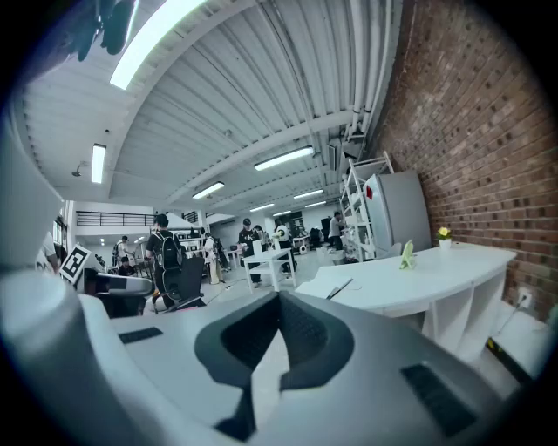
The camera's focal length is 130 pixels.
What is the distance between the camera and point (254,125) in centimetres?
Answer: 193 centimetres.
Which of the point located at (336,283) or point (214,253) is the shorter distance from the camera?
Answer: The point located at (336,283).
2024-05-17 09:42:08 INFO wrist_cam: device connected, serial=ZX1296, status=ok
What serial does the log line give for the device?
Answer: ZX1296
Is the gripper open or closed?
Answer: The gripper's jaws look open, with a gap between them.
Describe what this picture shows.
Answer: A fisheye view over a gripper shows a large room with people standing around, white tables, a tall grey cabinet or fridge beside a white rack, and long ceiling lights.
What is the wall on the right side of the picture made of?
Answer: Brown bricks
I'm trying to figure out if point (224,119) or point (374,152) is closer to the camera. Which?
Answer: Point (224,119).
